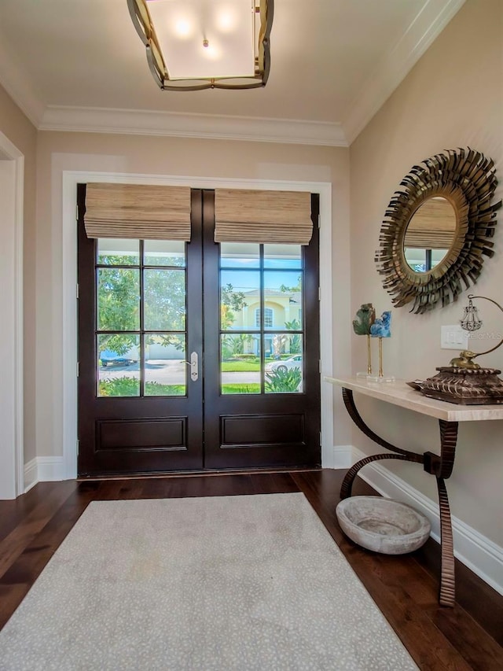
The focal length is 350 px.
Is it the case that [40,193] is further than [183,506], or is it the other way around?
[40,193]

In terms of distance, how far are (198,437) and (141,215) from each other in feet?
6.04

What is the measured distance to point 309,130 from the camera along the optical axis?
2.88 metres

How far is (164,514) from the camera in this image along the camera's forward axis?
2.15 metres

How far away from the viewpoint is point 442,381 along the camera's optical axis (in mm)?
1455

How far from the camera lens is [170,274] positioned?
285cm

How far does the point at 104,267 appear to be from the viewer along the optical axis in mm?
2787

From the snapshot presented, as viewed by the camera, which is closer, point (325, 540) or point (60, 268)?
point (325, 540)

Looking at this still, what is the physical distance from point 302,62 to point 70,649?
317cm

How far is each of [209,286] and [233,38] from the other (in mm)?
1597

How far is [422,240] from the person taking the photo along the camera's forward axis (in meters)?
2.00

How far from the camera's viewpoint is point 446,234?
70.8 inches

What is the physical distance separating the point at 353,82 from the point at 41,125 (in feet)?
7.75

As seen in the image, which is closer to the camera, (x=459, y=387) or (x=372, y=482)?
(x=459, y=387)

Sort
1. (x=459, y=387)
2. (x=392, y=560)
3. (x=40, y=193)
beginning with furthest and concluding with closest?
(x=40, y=193) → (x=392, y=560) → (x=459, y=387)

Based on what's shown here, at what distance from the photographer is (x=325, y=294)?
9.64 feet

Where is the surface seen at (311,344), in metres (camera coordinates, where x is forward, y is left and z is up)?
(2.95, -0.51, -0.08)

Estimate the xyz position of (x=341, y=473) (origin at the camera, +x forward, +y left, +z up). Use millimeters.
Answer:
(2805, -727, -1118)

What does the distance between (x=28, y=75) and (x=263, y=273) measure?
210 centimetres

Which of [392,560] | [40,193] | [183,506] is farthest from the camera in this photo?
[40,193]

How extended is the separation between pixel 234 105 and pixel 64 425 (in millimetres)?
2783

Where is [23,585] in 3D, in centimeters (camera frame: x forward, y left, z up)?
(152, 100, -110)

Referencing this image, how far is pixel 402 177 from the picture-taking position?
87.4 inches
